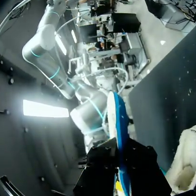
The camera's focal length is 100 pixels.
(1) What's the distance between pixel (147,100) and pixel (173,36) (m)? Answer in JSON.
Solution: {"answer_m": 1.067}
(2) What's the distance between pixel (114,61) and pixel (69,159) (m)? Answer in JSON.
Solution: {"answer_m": 4.424}
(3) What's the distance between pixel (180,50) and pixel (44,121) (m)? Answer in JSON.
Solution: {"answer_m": 3.453}
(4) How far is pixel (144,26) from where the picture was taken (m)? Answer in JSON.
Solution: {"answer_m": 1.369}
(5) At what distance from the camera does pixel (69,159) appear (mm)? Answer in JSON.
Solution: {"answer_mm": 3668}
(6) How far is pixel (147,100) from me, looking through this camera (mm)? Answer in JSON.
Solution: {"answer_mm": 365}
